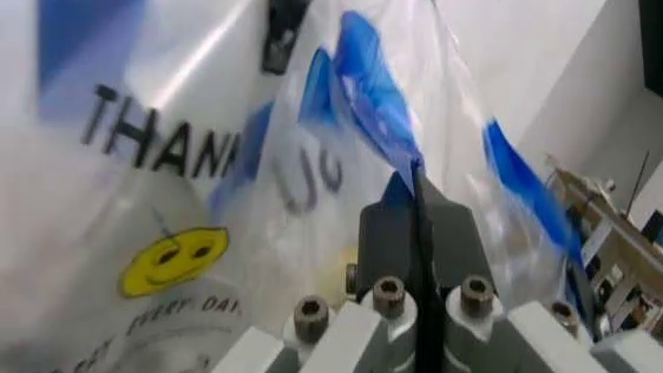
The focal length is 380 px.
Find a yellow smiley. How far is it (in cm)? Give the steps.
Position in the image: (174, 259)
Endpoints: (120, 281), (227, 238)
Apparent span = sqrt((227 - 120)**2 + (281 - 238)**2) = 115 px
Physical span ~ 9.6 cm
Depth = focal length * physical span / apparent span = 380 * 9.6 / 115 = 31.7 cm
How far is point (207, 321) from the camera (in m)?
0.40
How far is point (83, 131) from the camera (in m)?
0.23
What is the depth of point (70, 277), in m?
0.24
